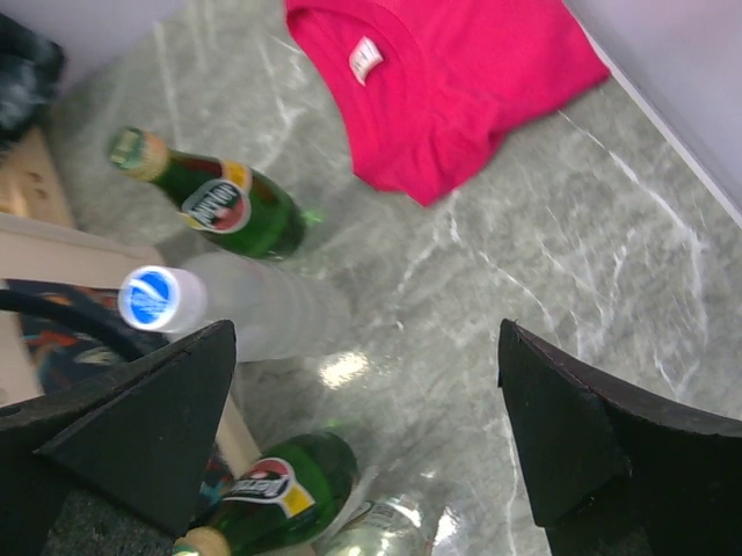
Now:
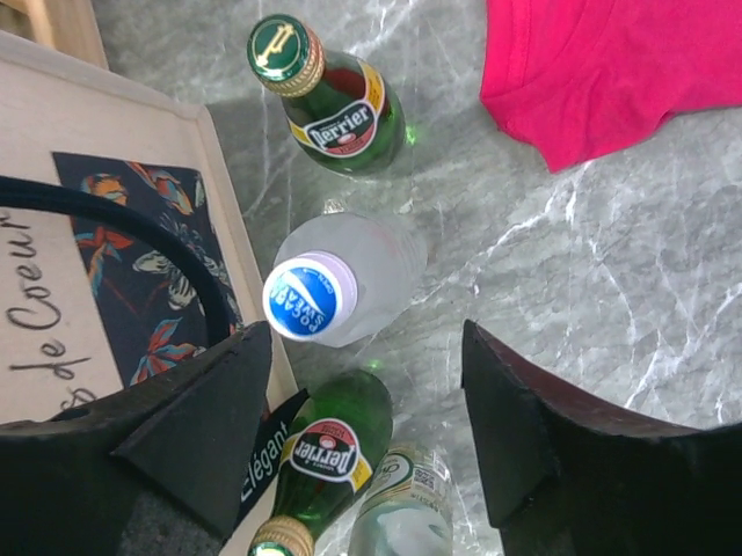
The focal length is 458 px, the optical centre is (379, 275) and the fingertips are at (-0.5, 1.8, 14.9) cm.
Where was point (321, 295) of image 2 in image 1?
[159, 287]
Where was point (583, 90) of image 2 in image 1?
[424, 139]
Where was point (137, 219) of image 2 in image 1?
[82, 315]
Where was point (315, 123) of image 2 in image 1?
[189, 204]
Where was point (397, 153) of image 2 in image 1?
[302, 233]
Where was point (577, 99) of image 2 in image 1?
[423, 147]
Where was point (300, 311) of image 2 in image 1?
[145, 304]
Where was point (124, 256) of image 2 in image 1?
[70, 352]
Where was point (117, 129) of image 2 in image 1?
[67, 264]
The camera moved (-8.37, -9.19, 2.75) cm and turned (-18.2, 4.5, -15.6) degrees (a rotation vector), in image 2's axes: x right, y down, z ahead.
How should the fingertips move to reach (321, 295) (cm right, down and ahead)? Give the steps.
In image 1: (159, 287)
Lens distortion: small
Corrected for the turn = (159, 287) rotated by (18.2, -4.5, 15.6) degrees = (123, 63)
Shift in y = 63 - 295 = -232 px
Pixels from centre = 63 - 275 = -212 px
Depth = (focal length * move down - pixels from centre * move ahead) / shift = (458 * (-9.19) - (-212) * 2.75) / (-232) = (-4209.02 - (-583)) / (-232) = -3626.02 / (-232) = 15.6 cm
Right of the camera = (x - centre x) * depth / focal length = (321 - 379) * 15.6 / 458 = -2.0 cm
Down from the camera = (y - centre y) * depth / focal length = (295 - 275) * 15.6 / 458 = 0.7 cm
Offset = (right, down, depth) - fingertips = (-2.0, 0.7, 15.6) - (-0.5, 1.8, 14.9) = (-1.5, -1.1, 0.7) cm
Between the fingers? maybe
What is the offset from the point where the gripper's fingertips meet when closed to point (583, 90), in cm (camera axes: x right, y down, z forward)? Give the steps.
In image 1: (424, 139)
Lens distortion: small
Corrected for the turn = (424, 139) rotated by (18.2, -4.5, 15.6) degrees = (454, -22)
Shift in x = 454 - 583 = -129 px
Pixels from centre = 454 - 379 = 75 px
Depth = (focal length * move right - pixels from centre * move ahead) / shift = (458 * (-8.37) - 75 * 2.75) / (-129) = (-3833.46 - 206.25) / (-129) = -4039.71 / (-129) = 31.3 cm
Right of the camera: about 14.1 cm
Down from the camera: about -12.8 cm
Offset = (right, down, depth) - fingertips = (14.1, -12.8, 31.3) - (-0.5, 1.8, 14.9) = (14.6, -14.6, 16.4) cm
Between the fingers? no
